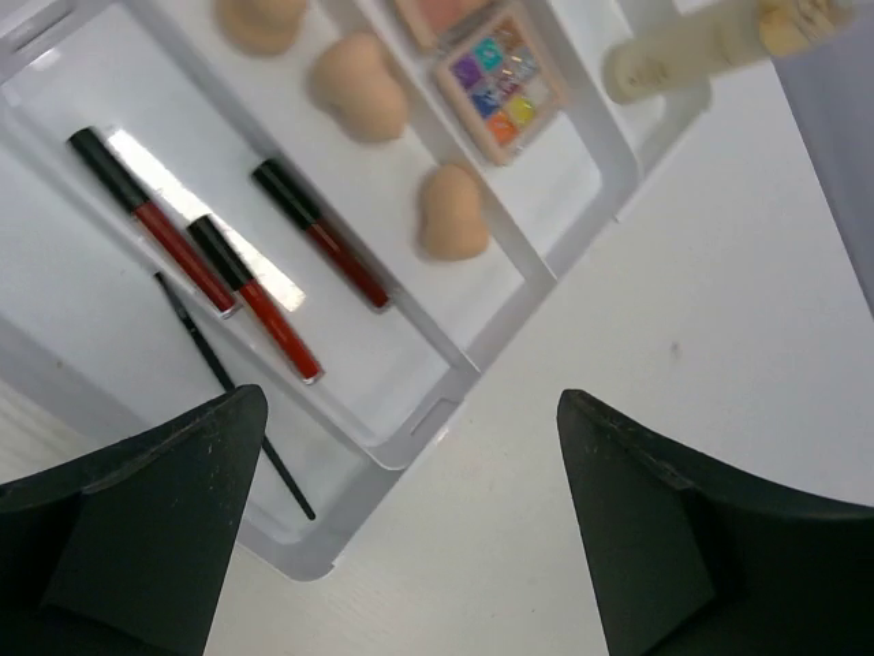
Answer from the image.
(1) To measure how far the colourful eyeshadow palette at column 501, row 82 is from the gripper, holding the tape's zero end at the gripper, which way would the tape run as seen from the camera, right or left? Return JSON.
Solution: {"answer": "right"}
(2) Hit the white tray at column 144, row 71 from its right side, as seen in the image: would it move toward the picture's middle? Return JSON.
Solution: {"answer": "no"}
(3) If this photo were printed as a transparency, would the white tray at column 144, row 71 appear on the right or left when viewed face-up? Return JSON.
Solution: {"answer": "left"}
